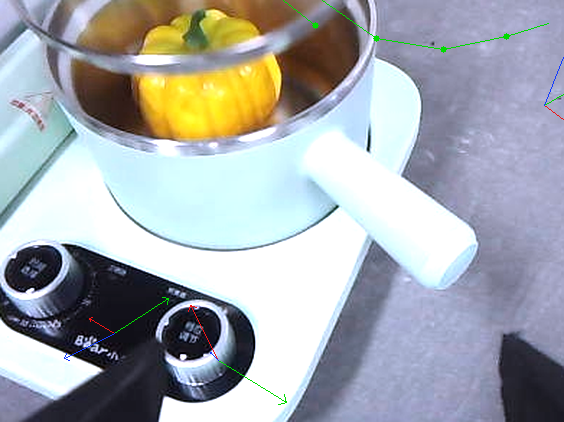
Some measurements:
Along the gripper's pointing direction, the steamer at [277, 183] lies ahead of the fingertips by 17.6 centimeters.
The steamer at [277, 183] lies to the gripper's left.
